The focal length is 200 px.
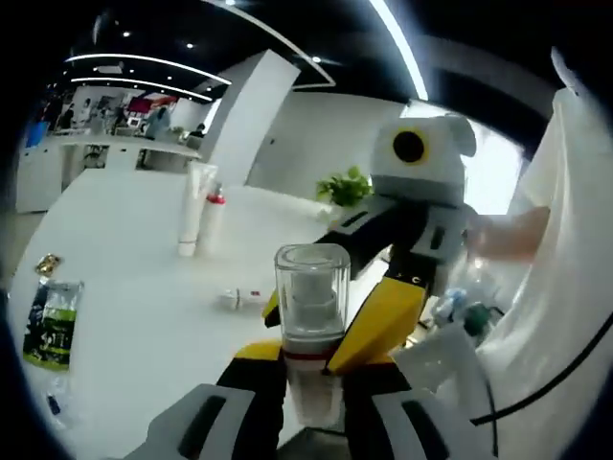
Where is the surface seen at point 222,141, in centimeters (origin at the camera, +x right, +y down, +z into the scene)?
(-119.9, -139.1, 212.1)

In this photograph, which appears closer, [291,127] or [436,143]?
[436,143]

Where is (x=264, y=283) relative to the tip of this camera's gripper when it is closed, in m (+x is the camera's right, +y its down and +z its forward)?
(-0.104, 0.018, 0.280)

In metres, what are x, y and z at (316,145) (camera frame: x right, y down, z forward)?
(0.002, -1.613, 2.824)

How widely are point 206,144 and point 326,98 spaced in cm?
204.9

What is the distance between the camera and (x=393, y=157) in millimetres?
127

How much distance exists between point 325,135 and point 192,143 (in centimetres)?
240.1

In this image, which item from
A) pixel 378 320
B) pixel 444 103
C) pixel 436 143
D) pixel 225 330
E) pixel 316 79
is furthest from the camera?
pixel 316 79

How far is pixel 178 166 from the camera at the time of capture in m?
2.223

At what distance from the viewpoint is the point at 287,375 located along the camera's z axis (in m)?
0.088

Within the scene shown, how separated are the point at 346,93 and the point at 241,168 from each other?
2053 mm

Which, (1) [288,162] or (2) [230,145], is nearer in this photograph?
(2) [230,145]

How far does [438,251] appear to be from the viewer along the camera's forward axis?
93 millimetres

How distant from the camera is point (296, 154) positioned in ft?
9.835

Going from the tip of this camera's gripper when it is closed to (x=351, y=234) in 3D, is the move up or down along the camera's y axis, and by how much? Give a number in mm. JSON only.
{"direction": "up", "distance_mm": 60}

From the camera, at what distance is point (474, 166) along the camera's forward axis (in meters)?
1.753

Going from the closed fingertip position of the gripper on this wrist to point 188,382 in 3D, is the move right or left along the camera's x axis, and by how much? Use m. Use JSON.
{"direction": "left", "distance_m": 0.141}

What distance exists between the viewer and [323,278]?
3.11 inches

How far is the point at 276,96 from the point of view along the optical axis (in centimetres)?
222.0

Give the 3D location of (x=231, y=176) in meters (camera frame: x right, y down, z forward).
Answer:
(-1.184, -1.020, 2.515)

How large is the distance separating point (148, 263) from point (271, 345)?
338 millimetres

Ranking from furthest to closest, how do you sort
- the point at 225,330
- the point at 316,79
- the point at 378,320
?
the point at 316,79 > the point at 225,330 > the point at 378,320

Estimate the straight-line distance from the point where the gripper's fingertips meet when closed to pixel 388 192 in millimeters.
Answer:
117

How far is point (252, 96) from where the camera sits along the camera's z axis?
2.001 metres

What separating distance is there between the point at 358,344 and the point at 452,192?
0.119 meters

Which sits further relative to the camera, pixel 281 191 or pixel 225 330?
pixel 281 191

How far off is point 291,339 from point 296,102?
397.9 cm
